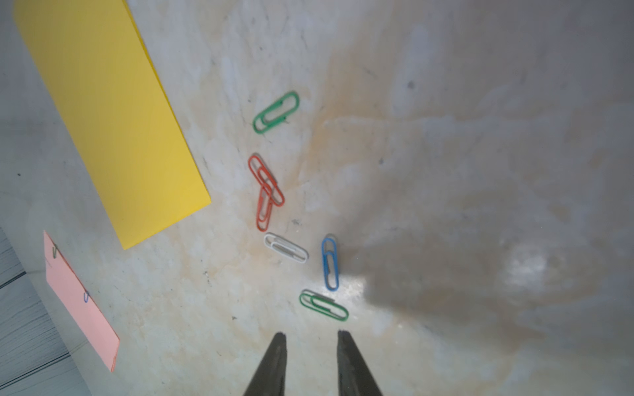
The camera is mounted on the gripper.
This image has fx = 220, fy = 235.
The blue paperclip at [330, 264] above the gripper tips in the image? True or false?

True.

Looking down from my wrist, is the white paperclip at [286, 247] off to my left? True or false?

True.

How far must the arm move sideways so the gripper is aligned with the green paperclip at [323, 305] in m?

Best guess: 0.005 metres right.

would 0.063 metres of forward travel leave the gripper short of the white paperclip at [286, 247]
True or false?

False.

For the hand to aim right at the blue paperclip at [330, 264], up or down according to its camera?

Up in the wrist-cam view.

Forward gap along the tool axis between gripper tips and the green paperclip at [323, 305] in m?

Roughly 0.024 metres ahead of the tips.

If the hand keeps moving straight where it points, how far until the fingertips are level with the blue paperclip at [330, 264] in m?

It's 0.026 metres.

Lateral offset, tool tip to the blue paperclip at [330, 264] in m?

Roughly 0.008 metres right.

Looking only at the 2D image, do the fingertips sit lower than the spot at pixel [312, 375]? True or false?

False.

